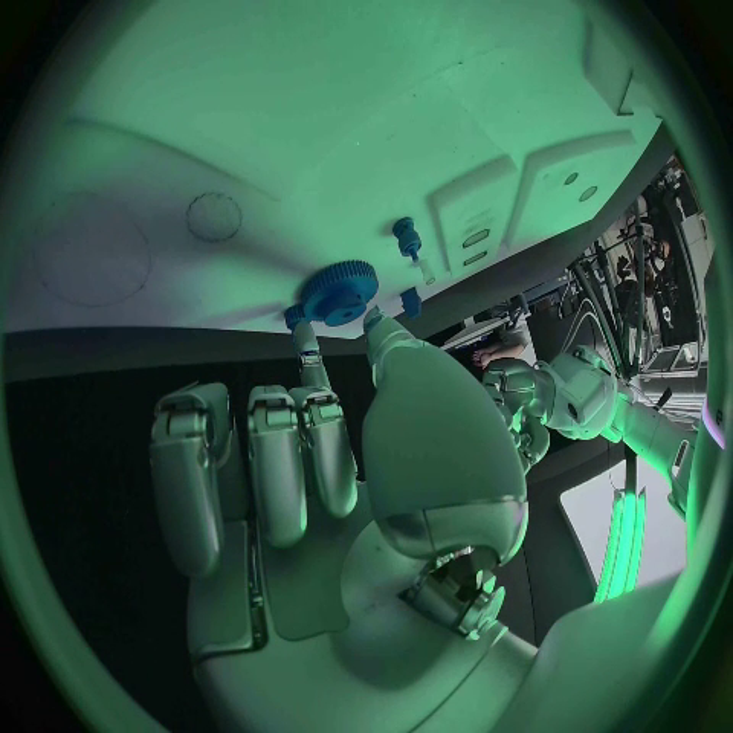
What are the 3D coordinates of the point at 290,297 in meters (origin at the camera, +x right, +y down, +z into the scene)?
(-0.052, -0.041, 0.144)

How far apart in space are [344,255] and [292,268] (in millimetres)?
33

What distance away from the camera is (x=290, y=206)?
2.98 inches

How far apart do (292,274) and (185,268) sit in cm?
6.3

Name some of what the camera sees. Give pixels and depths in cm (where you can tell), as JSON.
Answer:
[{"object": "gear", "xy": [341, 292], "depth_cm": 13.8}, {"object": "board", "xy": [306, 170]}]

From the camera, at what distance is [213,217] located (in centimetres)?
6.1

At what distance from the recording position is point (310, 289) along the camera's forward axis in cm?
13.4

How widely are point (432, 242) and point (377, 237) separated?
1.96 inches

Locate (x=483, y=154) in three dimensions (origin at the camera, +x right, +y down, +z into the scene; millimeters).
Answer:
(60, -83, 70)

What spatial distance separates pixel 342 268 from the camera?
0.13 meters

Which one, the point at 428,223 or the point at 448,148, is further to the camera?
the point at 428,223

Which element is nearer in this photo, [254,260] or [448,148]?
[448,148]

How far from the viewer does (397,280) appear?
18.4 cm

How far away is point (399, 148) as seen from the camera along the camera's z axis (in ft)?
0.21

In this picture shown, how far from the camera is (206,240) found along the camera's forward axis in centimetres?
6.9

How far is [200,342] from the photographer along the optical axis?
0.16 metres

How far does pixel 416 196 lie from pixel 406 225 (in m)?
0.02

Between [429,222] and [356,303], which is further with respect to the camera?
[356,303]
